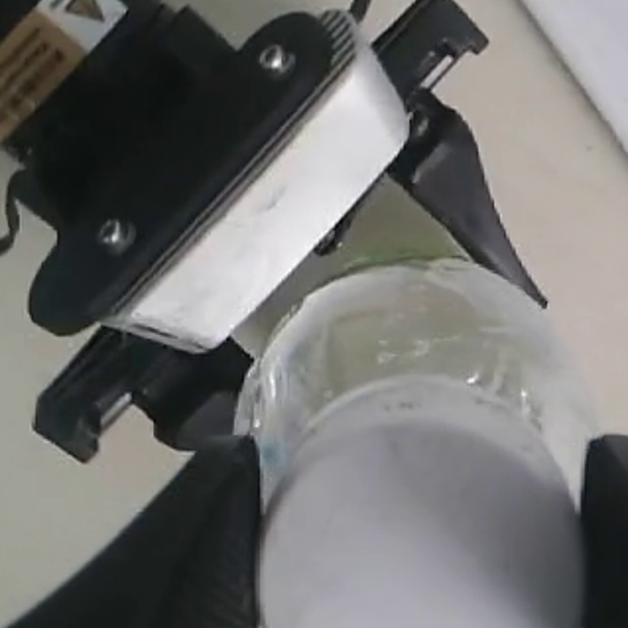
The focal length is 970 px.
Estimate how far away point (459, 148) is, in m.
0.263
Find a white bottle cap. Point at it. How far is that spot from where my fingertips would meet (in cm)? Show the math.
Where the fingertips would meet: at (425, 513), depth ≈ 12.0 cm
White bottle cap: at (400, 591), depth ≈ 8.2 cm
Ahead = object depth - fingertip depth = 8.2 - 12.0 = -3.8 cm
Right of the fingertips ≈ -0.3 cm
Down from the fingertips ≈ -0.4 cm
Total distance = sqrt(ahead^2 + right^2 + down^2) = sqrt((-3.8)^2 + (-0.3)^2 + (-0.4)^2) = 3.8 cm
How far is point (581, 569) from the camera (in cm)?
10.3
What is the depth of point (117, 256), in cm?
18.2
